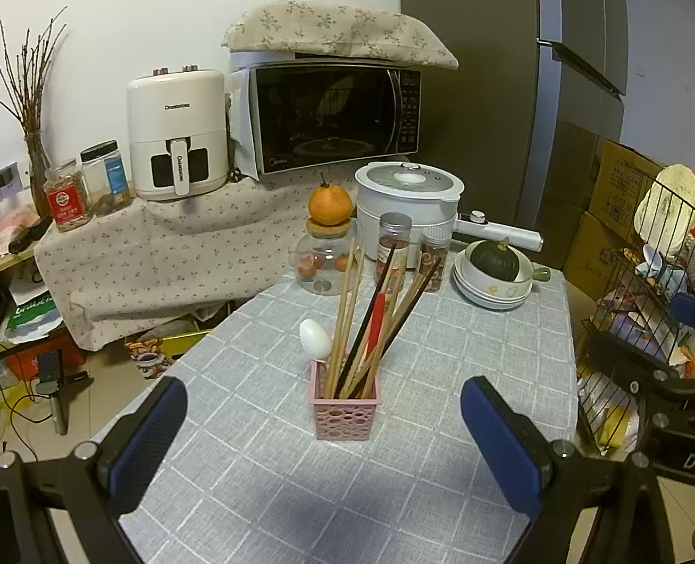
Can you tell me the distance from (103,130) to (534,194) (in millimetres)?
1178

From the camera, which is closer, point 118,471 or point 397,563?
point 118,471

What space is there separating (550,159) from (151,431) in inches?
35.58

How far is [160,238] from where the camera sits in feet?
2.108

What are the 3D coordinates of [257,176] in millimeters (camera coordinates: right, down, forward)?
(-197, -237, 684)

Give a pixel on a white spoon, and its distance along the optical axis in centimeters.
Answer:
(315, 339), 35.6 centimeters

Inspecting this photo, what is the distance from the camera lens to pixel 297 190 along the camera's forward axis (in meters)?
0.766

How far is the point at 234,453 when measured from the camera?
352 millimetres

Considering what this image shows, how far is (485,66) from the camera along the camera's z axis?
0.714 metres

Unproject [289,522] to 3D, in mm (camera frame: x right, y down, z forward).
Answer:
(-60, 267, 287)

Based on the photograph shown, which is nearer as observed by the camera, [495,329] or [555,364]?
[555,364]

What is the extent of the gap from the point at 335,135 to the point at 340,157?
0.193 feet

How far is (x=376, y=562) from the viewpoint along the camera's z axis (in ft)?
0.824

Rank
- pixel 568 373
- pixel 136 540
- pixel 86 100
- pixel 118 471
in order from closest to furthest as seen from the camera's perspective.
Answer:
pixel 118 471, pixel 136 540, pixel 568 373, pixel 86 100

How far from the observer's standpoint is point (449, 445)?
0.373 m

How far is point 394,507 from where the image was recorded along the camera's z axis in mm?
308

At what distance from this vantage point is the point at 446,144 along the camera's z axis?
3.145 ft

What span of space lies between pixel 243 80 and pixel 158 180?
0.928ft

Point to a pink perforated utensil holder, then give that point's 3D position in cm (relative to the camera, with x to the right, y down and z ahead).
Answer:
(346, 410), at (0.1, 14.1, 33.8)
